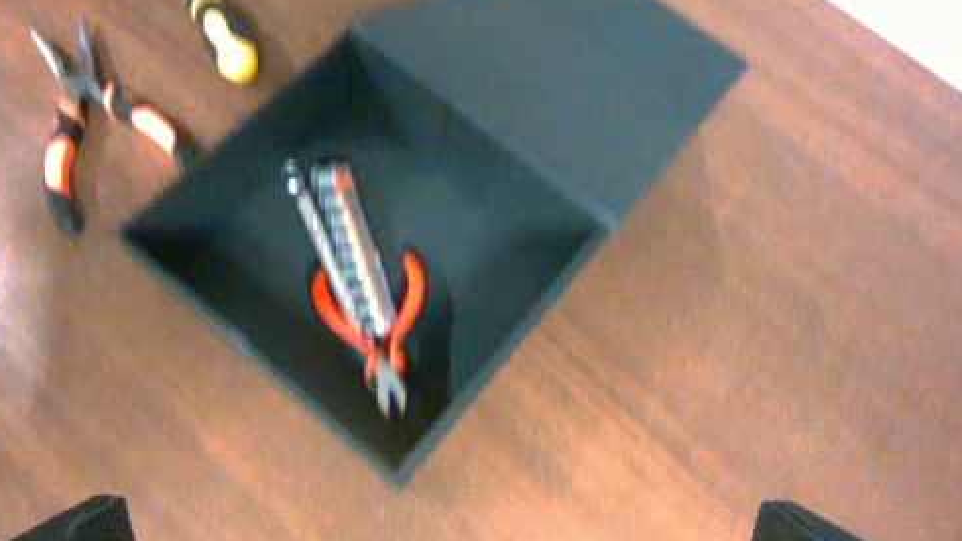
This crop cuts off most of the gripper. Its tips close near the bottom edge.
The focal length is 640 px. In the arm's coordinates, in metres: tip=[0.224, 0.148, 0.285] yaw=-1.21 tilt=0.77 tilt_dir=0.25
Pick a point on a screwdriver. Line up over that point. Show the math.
Screwdriver: at (225, 32)
Going straight down, the gripper lands at: (388, 523)
Offset right in the image: about -0.121 m
Offset up in the image: about 0.316 m
Image right, in the arm's axes = (cos(yaw), sin(yaw)) = (cos(-1.21), sin(-1.21)) = (0.353, -0.936)
Image up, in the arm's axes = (-sin(yaw), cos(yaw)) = (0.936, 0.353)
Move = offset right * image right + offset up * image up = -0.121 * (0.353, -0.936) + 0.316 * (0.936, 0.353) = (0.253, 0.225) m
Goal = tip + move = (0.224, 0.148) + (0.253, 0.225) = (0.477, 0.373) m
Length of the move = sqrt(0.253^2 + 0.225^2) = 0.339 m
Lined up already (within 0.02 m)? 0.339 >= 0.02, so no
